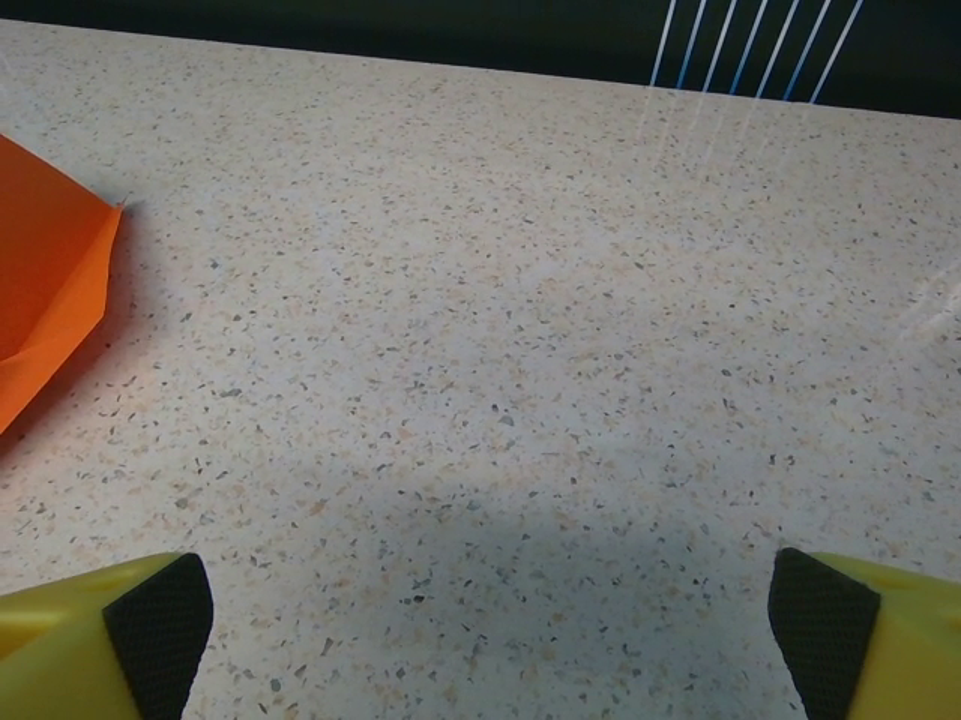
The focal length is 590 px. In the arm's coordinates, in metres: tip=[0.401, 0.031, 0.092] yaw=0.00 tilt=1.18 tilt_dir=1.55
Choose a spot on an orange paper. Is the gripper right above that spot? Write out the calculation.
Orange paper: pixel (57, 228)
Spot straight below the gripper: (473, 700)
Error right in the picture: about -0.177 m
Error up in the picture: about 0.169 m
Picture right, in the arm's axes = (cos(yaw), sin(yaw)) = (cos(0.00), sin(0.00)) = (1.000, 0.000)
Picture up, in the arm's axes = (-sin(yaw), cos(yaw)) = (0.000, 1.000)
Move = error right * picture right + error up * picture up = -0.177 * (1.000, 0.000) + 0.169 * (0.000, 1.000) = (-0.177, 0.169) m
New position = tip + move = (0.401, 0.031) + (-0.177, 0.169) = (0.224, 0.200) m
Distance to move = sqrt((-0.177)^2 + 0.169^2) = 0.245 m
Lined up (within 0.02 m)? 0.245 >= 0.02, so no
